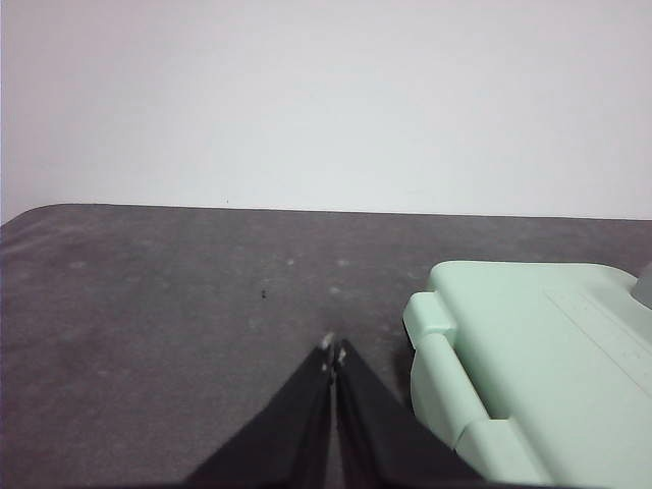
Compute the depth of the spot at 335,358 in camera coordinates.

10.8 cm

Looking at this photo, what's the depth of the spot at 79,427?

30.4 cm

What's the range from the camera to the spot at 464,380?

25.6 cm

